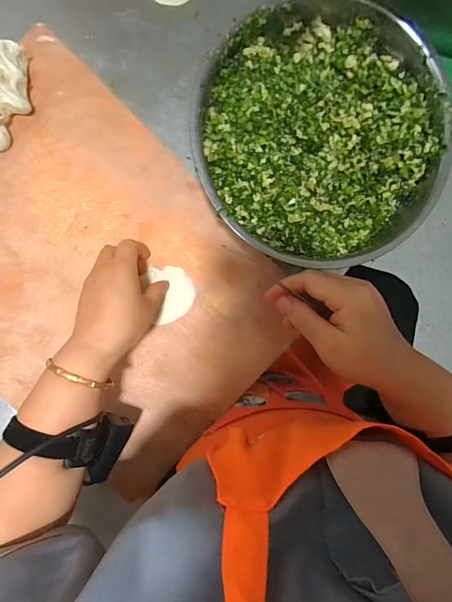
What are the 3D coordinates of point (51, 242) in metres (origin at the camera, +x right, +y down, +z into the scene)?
(-0.214, -0.069, 0.422)

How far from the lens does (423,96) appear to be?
1.367 feet

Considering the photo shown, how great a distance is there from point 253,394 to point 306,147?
327 millimetres

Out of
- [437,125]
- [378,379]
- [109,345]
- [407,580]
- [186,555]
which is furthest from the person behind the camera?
[437,125]

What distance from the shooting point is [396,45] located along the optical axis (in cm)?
41.9

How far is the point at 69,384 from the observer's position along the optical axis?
0.991ft

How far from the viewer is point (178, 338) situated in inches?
17.23

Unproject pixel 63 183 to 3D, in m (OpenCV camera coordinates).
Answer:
(-0.198, -0.139, 0.428)

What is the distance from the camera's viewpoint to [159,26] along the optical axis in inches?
18.73

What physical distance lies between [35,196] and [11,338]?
17.4cm

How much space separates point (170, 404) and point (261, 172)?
0.297 meters

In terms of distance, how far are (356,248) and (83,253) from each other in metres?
0.330

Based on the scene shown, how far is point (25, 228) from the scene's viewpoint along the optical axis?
16.44 inches

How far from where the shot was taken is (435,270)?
3.967ft

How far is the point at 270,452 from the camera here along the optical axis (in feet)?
0.909

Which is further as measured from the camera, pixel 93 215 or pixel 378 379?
pixel 93 215

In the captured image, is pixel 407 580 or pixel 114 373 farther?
pixel 114 373

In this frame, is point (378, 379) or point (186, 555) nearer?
point (186, 555)

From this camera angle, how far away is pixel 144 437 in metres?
0.424

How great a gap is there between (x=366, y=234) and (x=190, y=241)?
0.703ft

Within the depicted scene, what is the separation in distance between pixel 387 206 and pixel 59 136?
40.4 centimetres

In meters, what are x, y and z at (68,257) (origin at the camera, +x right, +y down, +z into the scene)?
(-0.194, -0.051, 0.424)

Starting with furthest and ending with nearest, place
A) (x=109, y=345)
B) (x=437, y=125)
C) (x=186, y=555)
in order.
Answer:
1. (x=437, y=125)
2. (x=109, y=345)
3. (x=186, y=555)
